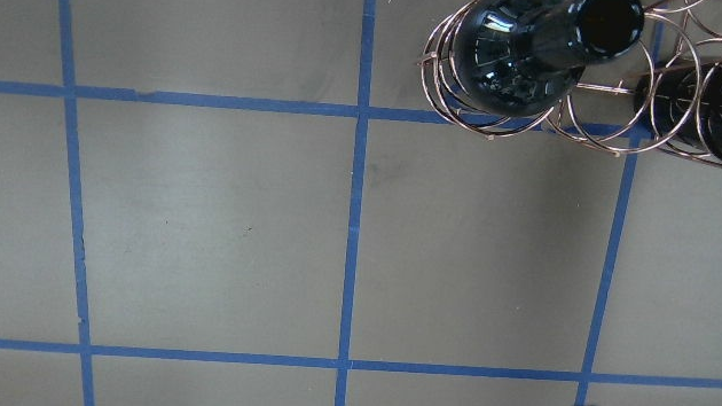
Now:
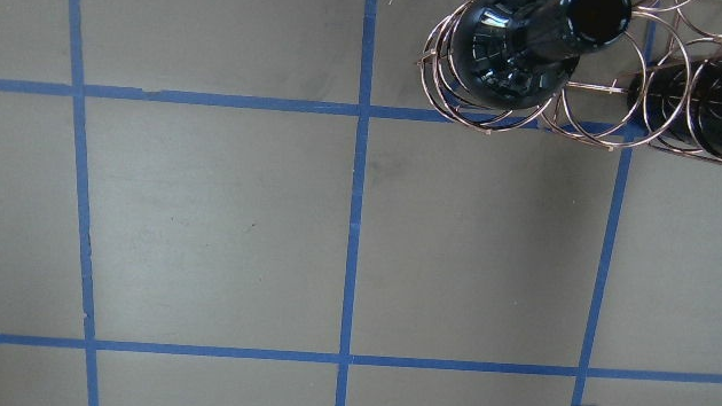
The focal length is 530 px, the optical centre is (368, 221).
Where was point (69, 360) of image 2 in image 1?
[64, 365]
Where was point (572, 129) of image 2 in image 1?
[576, 132]
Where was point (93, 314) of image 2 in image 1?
[88, 319]
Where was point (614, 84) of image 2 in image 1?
[621, 84]
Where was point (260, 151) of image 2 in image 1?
[257, 154]
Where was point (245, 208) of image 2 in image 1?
[242, 211]
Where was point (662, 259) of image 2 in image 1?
[668, 264]
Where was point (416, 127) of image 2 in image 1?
[416, 129]
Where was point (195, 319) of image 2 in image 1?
[191, 324]
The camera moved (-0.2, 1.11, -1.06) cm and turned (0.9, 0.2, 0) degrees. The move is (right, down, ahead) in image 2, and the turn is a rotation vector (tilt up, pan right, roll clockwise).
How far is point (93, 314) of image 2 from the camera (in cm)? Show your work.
Match in image 1: (88, 319)
Lens distortion: small
Corrected for the turn = (88, 319) rotated by (-0.9, -0.2, 0) degrees = (85, 328)
Shift in y = 328 − 314 = 14 px
Pixels from centre = 328 − 221 = 107 px
Depth = (focal length × move down − pixels from centre × move ahead) / shift = (530 × 1.11 − 107 × (-1.06)) / 14 = (588.3 − (-113.42)) / 14 = 701.72 / 14 = 50.1 cm
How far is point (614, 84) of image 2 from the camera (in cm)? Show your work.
Match in image 1: (621, 84)
Lens distortion: small
Corrected for the turn = (621, 84) rotated by (-0.9, -0.2, 0) degrees = (618, 93)
Shift in y = 93 − 84 = 9 px, too small to triangulate
Estimated depth ≈ 45.8 cm
